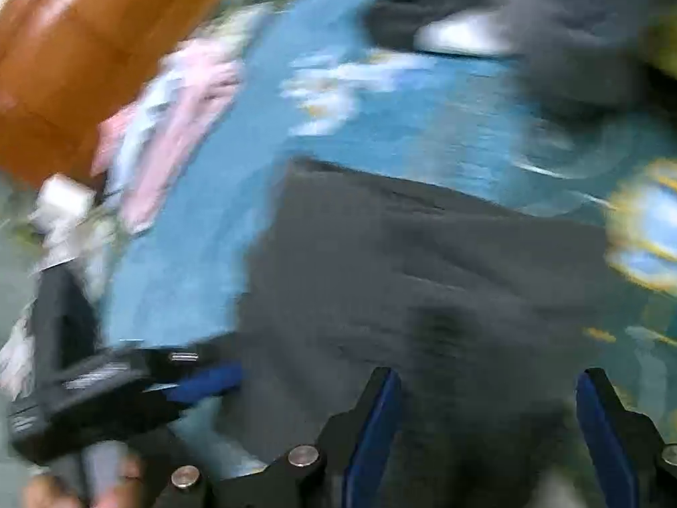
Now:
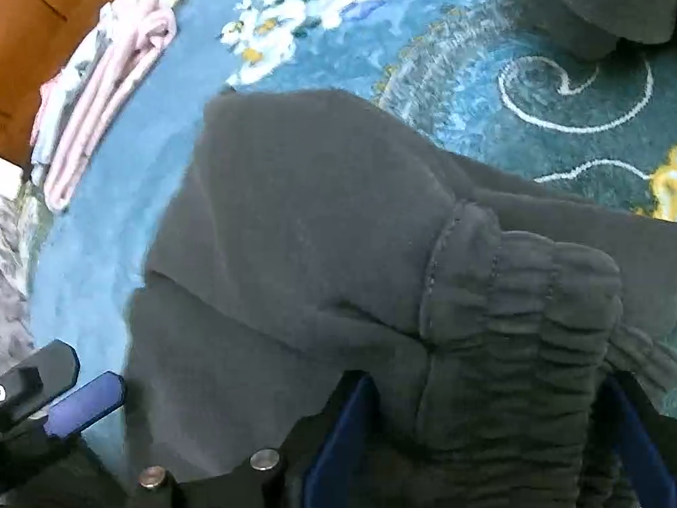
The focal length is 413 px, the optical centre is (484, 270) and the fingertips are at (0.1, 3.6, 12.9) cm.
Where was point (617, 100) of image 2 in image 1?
[594, 149]
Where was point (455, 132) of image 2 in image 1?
[475, 179]
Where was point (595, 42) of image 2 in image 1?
[571, 107]
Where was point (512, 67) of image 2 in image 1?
[516, 127]
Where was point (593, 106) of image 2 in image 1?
[576, 155]
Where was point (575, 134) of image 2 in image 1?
[563, 178]
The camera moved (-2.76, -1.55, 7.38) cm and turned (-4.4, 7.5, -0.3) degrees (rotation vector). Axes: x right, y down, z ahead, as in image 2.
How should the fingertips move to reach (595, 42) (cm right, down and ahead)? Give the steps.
Same point in image 1: (571, 107)
Lens distortion: too large to triangulate
Estimated depth ≈ 17.8 cm
Right of the camera ≈ 5.5 cm
Down from the camera ≈ -11.4 cm
Offset = (right, down, depth) - fingertips = (5.5, -11.4, 17.8) - (0.1, 3.6, 12.9) = (5.4, -15.0, 4.9) cm
Would the fingertips close on that exact spot? no
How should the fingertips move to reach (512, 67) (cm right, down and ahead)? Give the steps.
Same point in image 1: (516, 127)
Lens distortion: large, but it has little effect on this depth
Without the rotation = (516, 127) rotated by (4.4, -7.5, 0.3) degrees = (463, 91)
Shift in x = 463 - 512 = -49 px
Pixels from centre = 463 - 484 = -21 px
Depth = (focal length · move right - pixels from centre · move ahead) / shift = (413 · (-2.76) - (-21) · 7.38) / (-49) = (-1139.88 - (-154.98)) / (-49) = -984.9 / (-49) = 20.1 cm
Right of the camera ≈ 1.5 cm
Down from the camera ≈ -10.8 cm
Offset = (right, down, depth) - fingertips = (1.5, -10.8, 20.1) - (0.1, 3.6, 12.9) = (1.4, -14.4, 7.2) cm
Would the fingertips close on that exact spot? no
